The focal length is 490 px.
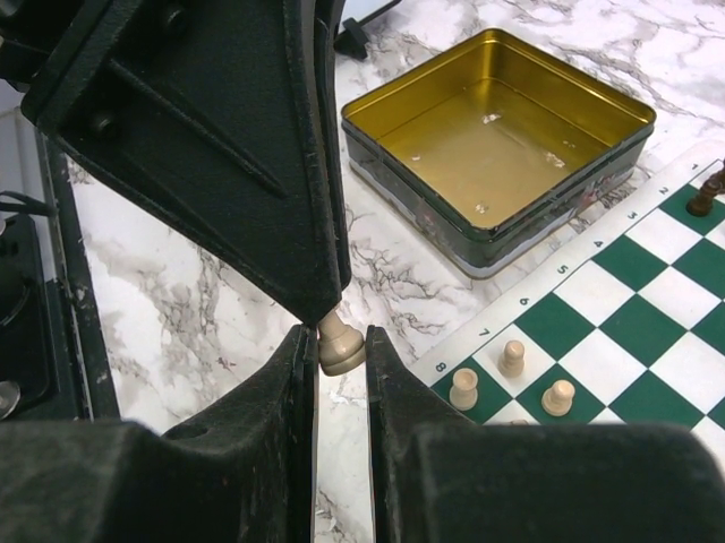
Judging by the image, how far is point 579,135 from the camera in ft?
1.346

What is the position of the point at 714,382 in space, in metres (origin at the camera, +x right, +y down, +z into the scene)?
(0.205, 0.065, 0.284)

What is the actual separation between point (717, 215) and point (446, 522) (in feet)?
1.343

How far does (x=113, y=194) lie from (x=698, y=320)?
1.563ft

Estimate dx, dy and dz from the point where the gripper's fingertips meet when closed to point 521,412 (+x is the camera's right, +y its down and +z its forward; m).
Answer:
(0.100, 0.064, 0.141)

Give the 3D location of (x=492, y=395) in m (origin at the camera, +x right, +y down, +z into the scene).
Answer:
(0.079, 0.075, 0.298)

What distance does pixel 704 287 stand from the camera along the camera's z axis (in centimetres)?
32.0

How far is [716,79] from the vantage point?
0.434 metres

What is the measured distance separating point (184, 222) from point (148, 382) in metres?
0.249

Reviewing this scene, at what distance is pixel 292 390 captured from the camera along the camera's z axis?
9.6 centimetres

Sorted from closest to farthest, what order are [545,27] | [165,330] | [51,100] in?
[51,100], [165,330], [545,27]

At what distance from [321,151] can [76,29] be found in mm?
59

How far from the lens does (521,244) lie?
346mm

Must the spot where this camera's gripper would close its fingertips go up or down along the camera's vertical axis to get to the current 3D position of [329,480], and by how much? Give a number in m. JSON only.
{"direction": "down", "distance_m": 0.101}

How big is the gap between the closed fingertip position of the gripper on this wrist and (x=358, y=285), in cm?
20.9

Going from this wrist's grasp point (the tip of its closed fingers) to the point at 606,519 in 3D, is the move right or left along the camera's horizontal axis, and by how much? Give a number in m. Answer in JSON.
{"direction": "right", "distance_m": 0.021}

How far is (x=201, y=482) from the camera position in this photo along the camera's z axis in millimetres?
47

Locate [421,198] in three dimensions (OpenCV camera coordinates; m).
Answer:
(0.041, -0.050, 0.339)

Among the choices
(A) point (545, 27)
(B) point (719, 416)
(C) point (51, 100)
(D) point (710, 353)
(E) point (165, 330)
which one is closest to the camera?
(C) point (51, 100)

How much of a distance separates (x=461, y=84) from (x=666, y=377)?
0.302 metres

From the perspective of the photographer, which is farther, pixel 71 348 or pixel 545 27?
pixel 545 27

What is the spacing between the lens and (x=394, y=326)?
33.5 centimetres

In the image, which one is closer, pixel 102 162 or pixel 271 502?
pixel 271 502

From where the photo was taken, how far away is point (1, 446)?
0.034 metres

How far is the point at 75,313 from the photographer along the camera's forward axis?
381 millimetres

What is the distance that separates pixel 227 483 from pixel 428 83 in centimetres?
43.0

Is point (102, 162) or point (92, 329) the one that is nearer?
point (102, 162)
